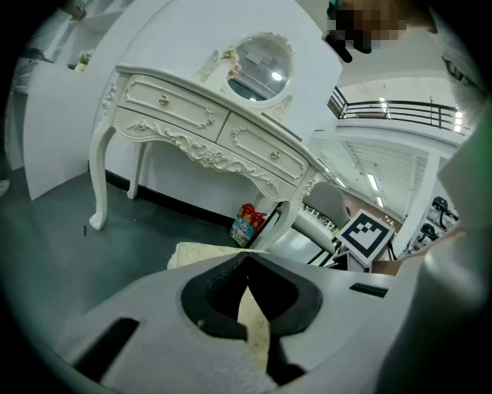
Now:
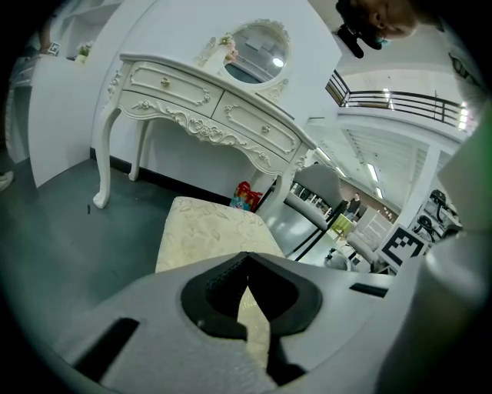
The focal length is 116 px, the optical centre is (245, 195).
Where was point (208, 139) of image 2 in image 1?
[213, 166]
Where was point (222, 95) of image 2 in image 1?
[228, 117]
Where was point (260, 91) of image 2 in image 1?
[265, 110]
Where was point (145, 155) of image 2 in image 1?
[144, 172]
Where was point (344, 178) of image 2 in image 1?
[344, 188]
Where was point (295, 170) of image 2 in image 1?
[303, 195]
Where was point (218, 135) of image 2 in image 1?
[224, 162]
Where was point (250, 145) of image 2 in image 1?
[258, 171]
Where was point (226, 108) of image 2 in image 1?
[232, 132]
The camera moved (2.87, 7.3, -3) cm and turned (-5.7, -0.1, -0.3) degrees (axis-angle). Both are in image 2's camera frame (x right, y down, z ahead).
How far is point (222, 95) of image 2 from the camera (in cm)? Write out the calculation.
Same point in image 1: (228, 117)
Lens distortion: too large to triangulate
Estimated depth ≈ 34.6 cm
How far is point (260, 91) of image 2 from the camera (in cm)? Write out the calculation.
Same point in image 1: (265, 110)
Lens distortion: too large to triangulate
Estimated depth ≈ 64.2 cm
